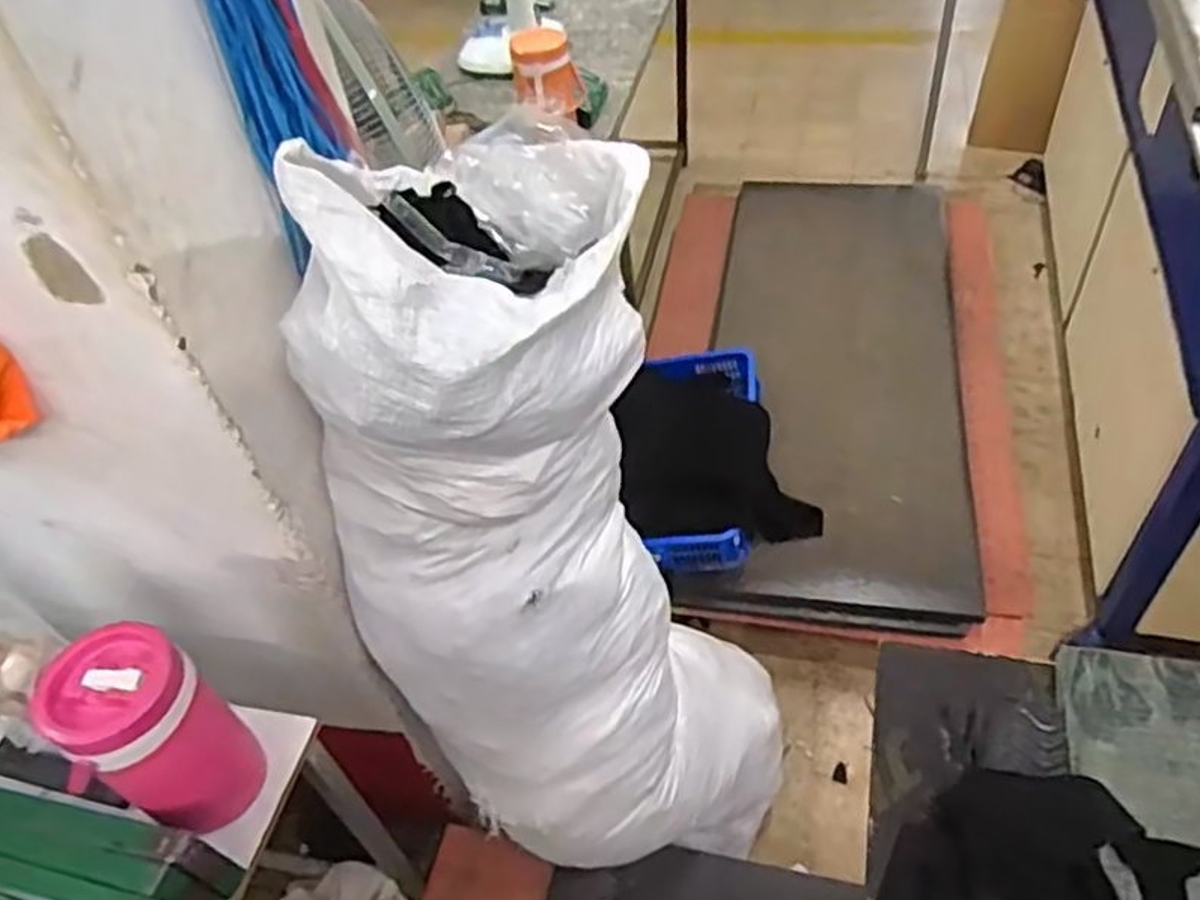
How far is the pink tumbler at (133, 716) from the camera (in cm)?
98.3
